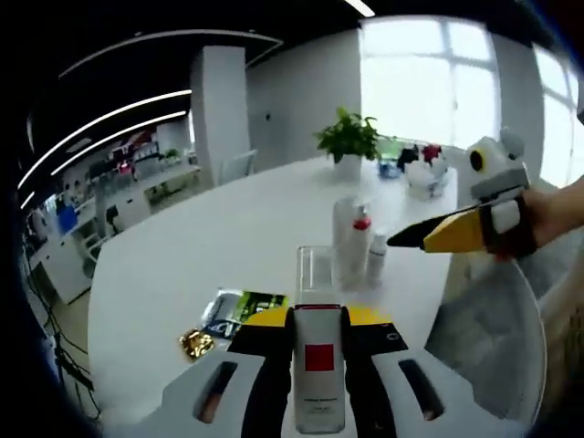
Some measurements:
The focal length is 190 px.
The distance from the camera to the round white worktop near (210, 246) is 51.4 centimetres.
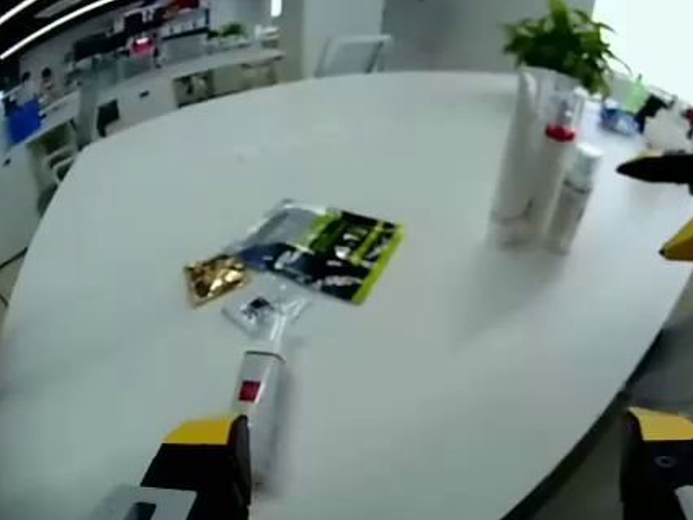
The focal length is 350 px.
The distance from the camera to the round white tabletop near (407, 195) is 42.9 centimetres.
